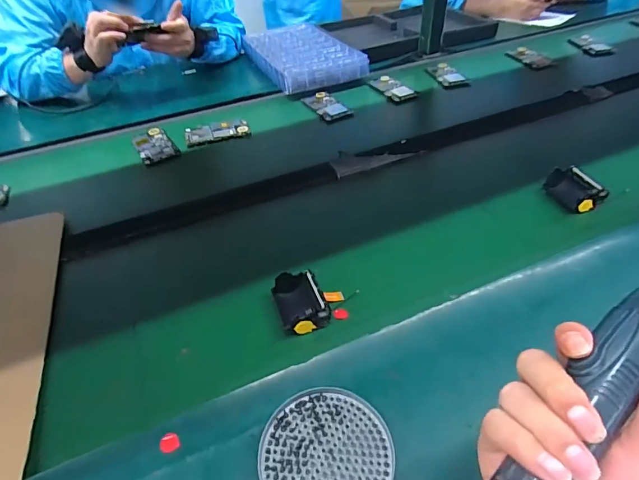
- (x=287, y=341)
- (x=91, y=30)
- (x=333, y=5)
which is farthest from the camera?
(x=333, y=5)

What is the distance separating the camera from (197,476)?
35.3 centimetres

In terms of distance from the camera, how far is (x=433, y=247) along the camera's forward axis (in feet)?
1.932

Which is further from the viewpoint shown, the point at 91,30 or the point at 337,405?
the point at 91,30

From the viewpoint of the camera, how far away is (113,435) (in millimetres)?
390

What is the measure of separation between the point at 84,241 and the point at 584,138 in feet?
3.311

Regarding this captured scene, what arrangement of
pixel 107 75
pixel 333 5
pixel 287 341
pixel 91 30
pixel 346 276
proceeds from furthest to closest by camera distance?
1. pixel 333 5
2. pixel 107 75
3. pixel 91 30
4. pixel 346 276
5. pixel 287 341

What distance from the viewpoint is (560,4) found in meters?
1.338

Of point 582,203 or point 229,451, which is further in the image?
point 582,203

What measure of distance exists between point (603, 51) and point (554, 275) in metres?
0.847

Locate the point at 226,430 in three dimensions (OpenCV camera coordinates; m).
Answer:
(-0.087, 0.179, 0.382)

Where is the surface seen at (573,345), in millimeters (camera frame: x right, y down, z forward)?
(137, 57, 220)

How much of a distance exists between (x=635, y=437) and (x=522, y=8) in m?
1.307

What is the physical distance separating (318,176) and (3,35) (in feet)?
2.529

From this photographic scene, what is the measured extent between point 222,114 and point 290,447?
2.237 feet

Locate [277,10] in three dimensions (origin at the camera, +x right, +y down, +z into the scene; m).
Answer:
(-0.171, -0.925, 1.643)

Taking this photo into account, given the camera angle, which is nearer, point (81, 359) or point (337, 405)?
point (337, 405)

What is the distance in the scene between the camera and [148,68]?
1.067 meters

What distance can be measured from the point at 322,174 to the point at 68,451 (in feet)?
1.614

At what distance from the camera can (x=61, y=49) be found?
2.785 ft

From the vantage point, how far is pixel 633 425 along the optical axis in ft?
0.681

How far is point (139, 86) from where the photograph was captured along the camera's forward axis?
106.2cm

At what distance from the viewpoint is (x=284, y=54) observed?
0.989m
